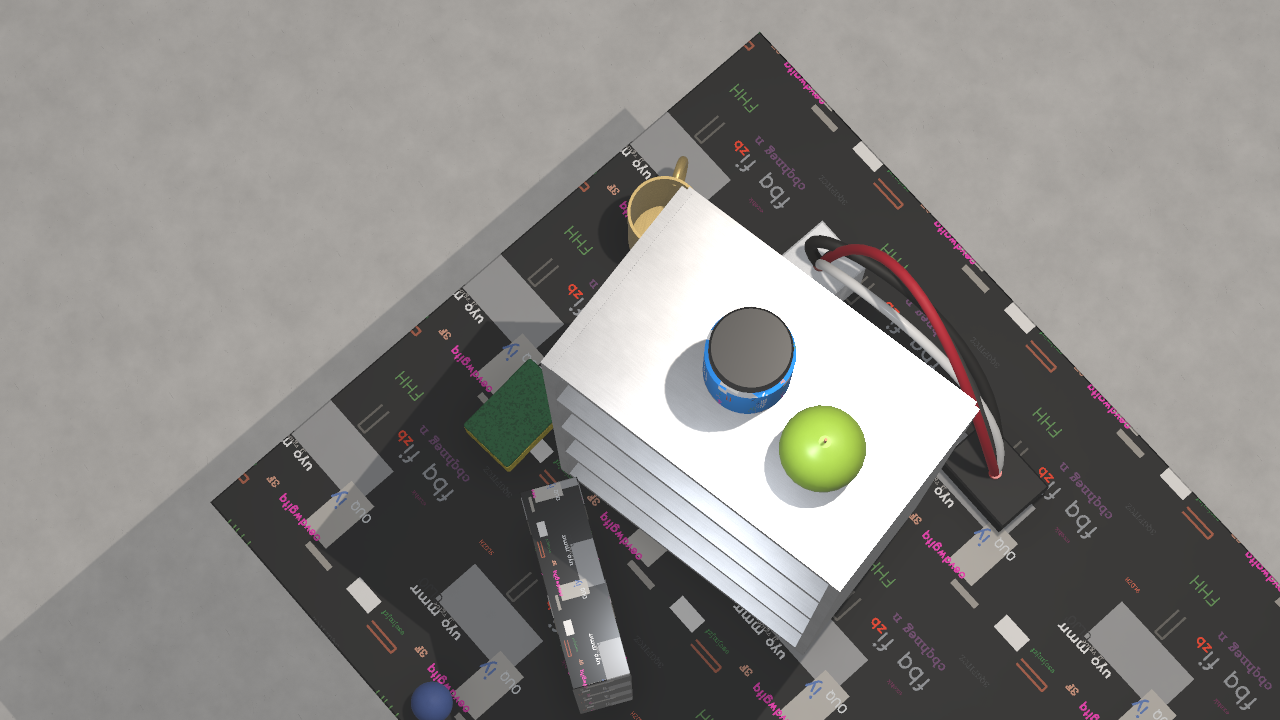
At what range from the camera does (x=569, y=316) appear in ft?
9.399

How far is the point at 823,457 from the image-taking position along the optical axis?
2.206 m

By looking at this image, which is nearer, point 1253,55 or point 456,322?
point 456,322

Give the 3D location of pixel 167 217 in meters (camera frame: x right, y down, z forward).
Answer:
(-0.657, -0.198, 3.760)

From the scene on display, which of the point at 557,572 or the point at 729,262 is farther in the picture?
the point at 557,572

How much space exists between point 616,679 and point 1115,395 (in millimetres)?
1396

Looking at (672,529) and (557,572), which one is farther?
(672,529)

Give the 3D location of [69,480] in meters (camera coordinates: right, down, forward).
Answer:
(-0.778, 0.164, 3.686)

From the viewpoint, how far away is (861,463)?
2226 millimetres

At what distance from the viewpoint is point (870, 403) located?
2.281m

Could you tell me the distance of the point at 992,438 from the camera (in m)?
2.742

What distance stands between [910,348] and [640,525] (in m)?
0.343

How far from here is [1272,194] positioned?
12.341ft

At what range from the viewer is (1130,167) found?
3770mm

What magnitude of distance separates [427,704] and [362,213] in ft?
3.849

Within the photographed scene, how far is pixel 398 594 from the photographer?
2.805m

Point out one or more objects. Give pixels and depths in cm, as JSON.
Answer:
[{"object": "jar", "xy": [749, 360], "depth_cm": 219.1}, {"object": "box", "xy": [578, 595], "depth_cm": 250.4}]

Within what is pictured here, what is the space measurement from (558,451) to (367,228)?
1110mm
